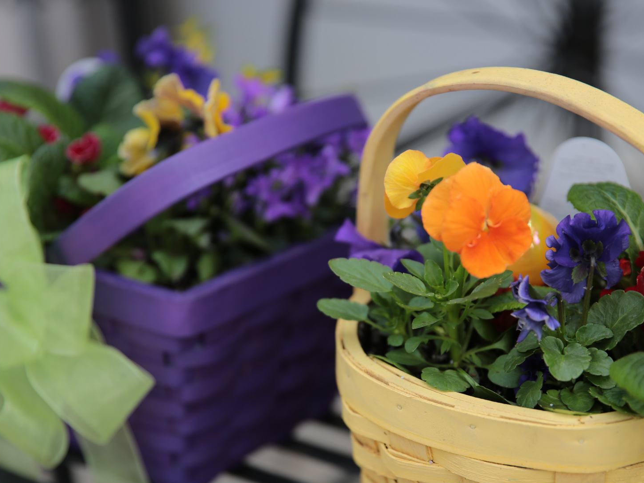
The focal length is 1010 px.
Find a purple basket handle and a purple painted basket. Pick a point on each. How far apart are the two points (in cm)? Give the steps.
Purple basket handle: at (201, 172), depth ≈ 50.7 cm
Purple painted basket: at (217, 323), depth ≈ 54.2 cm
Gap across the image ≈ 7.7 cm
Depth gap = 54.2 - 50.7 = 3.5 cm
Distance = sqrt(gap across the image^2 + depth gap^2) = sqrt(7.7^2 + 3.5^2) = 8.5 cm
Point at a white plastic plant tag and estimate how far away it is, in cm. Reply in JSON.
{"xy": [578, 171], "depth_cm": 52.5}
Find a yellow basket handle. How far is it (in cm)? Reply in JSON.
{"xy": [608, 121], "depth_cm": 41.2}
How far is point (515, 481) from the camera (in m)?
0.42
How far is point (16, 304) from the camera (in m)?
0.55
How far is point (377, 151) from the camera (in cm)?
49.7
